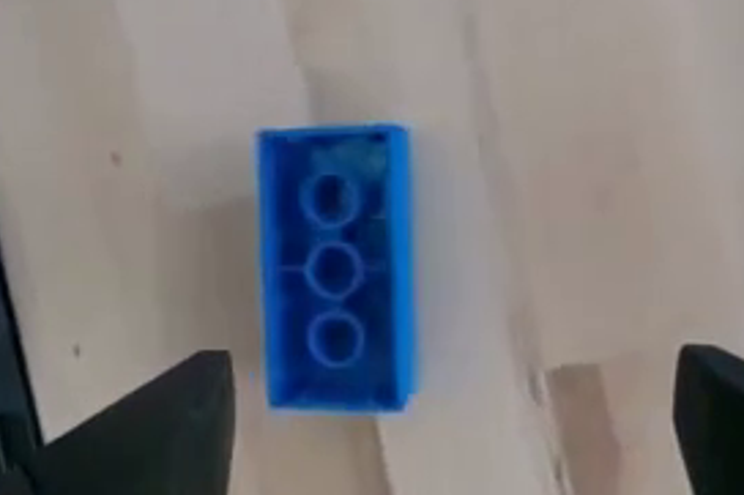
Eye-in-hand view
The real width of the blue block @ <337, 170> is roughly 0.034 m.
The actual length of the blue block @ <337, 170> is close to 0.065 m.
